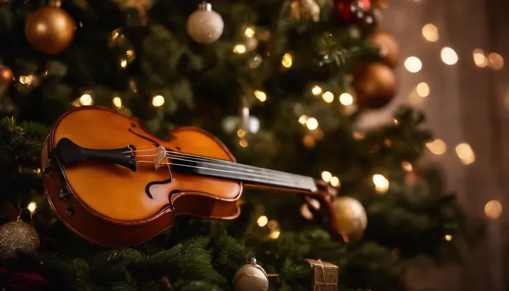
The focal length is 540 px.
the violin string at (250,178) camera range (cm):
84.8
